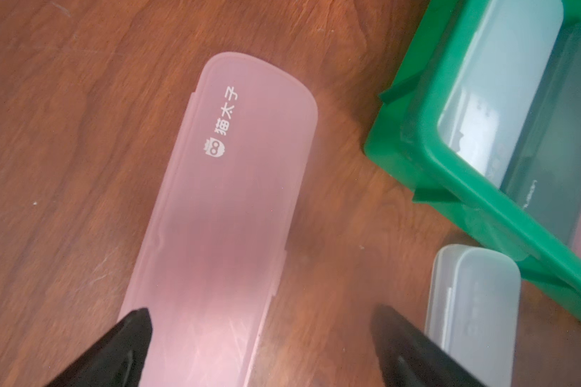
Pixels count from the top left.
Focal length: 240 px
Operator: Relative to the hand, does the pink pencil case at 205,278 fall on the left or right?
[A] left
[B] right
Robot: [A]
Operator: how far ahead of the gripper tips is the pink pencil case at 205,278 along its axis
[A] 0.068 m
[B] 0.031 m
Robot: [B]
